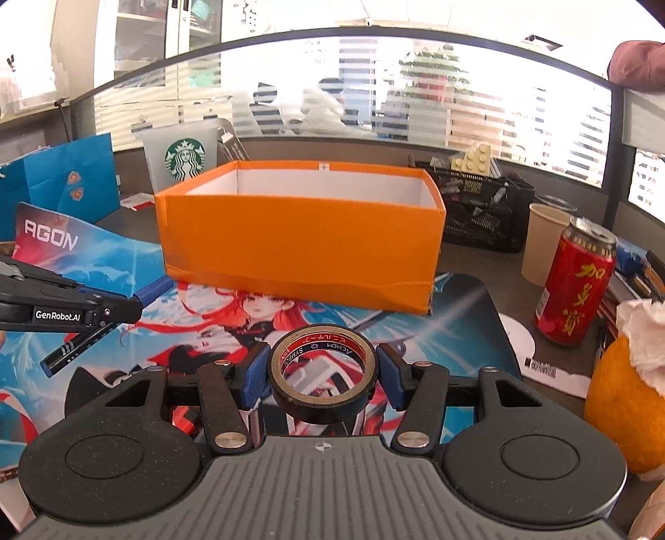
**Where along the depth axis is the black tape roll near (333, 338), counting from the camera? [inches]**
approximately 5.9 in

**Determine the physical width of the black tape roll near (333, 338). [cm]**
approximately 4.5 cm

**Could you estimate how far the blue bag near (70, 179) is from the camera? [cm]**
approximately 45.3 cm

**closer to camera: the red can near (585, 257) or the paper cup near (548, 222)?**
the red can

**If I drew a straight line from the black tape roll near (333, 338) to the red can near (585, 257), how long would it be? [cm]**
approximately 22.6 cm

